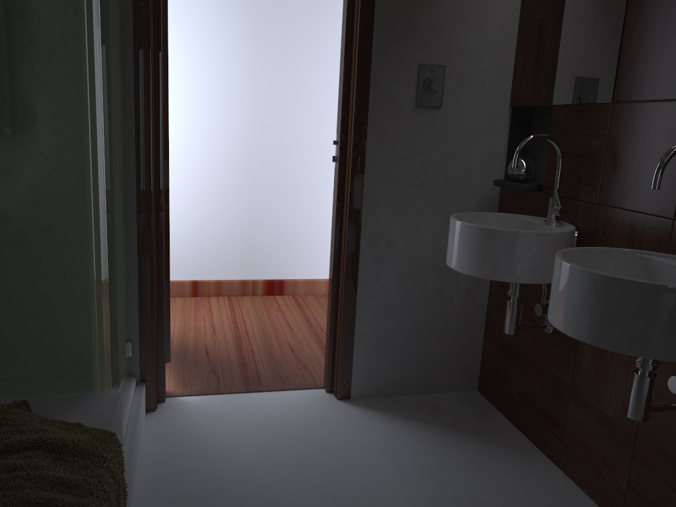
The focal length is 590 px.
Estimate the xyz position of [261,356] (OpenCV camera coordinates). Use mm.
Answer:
(-383, 519, 2940)

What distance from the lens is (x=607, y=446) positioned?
1.85 metres

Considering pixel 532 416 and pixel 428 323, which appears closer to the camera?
pixel 532 416

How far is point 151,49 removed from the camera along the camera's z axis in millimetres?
2077

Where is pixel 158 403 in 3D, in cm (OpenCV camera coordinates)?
(-74, 62, 241)

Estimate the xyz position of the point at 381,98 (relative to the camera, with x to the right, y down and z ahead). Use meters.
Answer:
(0.17, -0.61, 2.29)

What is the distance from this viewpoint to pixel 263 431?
2.24 m

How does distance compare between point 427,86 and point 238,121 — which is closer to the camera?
point 427,86

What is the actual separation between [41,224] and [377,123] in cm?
133

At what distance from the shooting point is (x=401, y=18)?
88.1 inches

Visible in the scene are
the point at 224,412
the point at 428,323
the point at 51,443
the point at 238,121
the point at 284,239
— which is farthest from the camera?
the point at 284,239

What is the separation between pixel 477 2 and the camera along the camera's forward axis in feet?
7.53

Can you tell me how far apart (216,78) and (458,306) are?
83.3 inches

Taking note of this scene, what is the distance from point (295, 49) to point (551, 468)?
280cm

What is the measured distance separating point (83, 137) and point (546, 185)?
1.58 meters

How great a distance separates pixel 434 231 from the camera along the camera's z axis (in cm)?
246

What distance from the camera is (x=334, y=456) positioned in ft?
6.88

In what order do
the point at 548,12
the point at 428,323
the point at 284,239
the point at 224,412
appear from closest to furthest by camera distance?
1. the point at 548,12
2. the point at 224,412
3. the point at 428,323
4. the point at 284,239

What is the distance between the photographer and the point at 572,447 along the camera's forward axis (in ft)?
6.63

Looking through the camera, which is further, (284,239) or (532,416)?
(284,239)

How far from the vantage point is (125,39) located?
2030 mm

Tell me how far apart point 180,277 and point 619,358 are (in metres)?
2.79

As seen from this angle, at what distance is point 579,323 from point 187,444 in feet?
4.75
